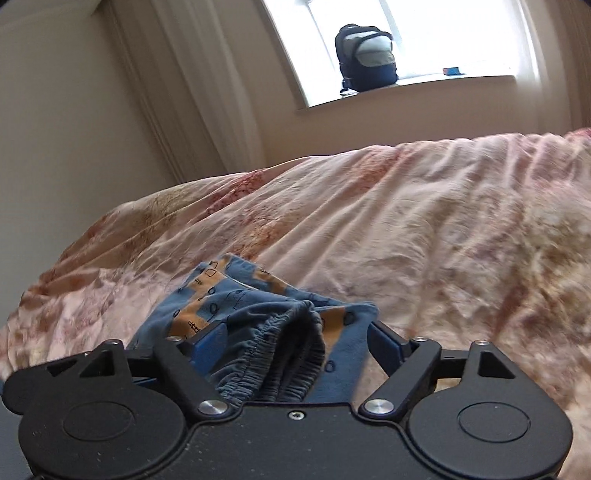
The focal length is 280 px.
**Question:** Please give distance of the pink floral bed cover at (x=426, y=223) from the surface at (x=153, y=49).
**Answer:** 224.0 centimeters

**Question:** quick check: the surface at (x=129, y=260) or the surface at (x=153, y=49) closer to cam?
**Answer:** the surface at (x=129, y=260)

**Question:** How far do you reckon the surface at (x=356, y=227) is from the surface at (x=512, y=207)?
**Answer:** 16.9 centimeters

